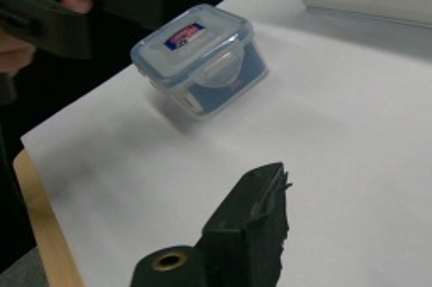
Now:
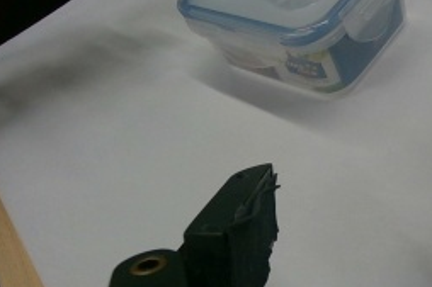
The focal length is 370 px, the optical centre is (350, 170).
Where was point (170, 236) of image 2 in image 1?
out of view
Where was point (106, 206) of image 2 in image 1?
hidden
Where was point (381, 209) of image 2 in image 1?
out of view
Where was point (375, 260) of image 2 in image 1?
out of view
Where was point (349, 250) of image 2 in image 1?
out of view
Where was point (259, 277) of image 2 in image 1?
on the gripper
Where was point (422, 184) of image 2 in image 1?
out of view
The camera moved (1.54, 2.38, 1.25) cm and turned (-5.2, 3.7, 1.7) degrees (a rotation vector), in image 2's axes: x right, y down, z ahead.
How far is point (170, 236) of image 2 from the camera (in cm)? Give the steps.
Match in image 1: out of view, so can't triangulate
Estimated depth ≈ 19.2 cm
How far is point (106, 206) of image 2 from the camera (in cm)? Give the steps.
Match in image 1: hidden, so can't triangulate
Estimated depth ≈ 21.8 cm
